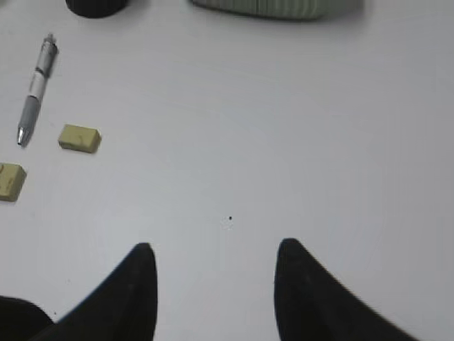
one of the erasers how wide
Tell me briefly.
About 2.3 centimetres.
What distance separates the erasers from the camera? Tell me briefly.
Depth: 38.5 centimetres.
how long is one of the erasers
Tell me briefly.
I'd guess 3.7 centimetres.
